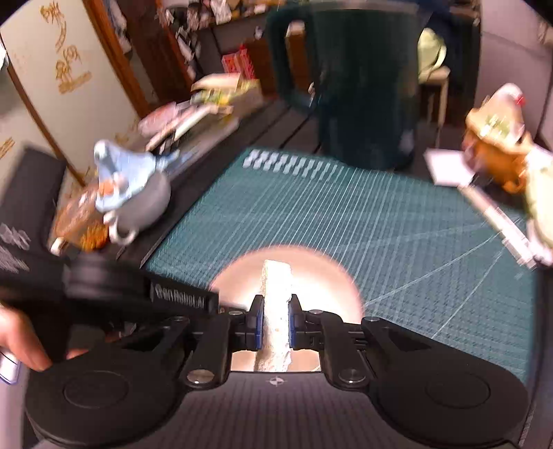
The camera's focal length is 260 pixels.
depth reading for the sponge near (277,287) (cm): 12.5
depth reading for the spot at pixel (323,200) (cm): 30.8
depth reading for the spot at pixel (118,179) (cm): 27.7
depth reading for the spot at pixel (100,130) (cm): 127.9
depth reading for the spot at pixel (320,269) (cm): 18.3
depth reading for the spot at pixel (218,211) (cm): 33.7
excess range of the spot at pixel (212,271) relative to the spot at pixel (196,308) (cm): 15.0
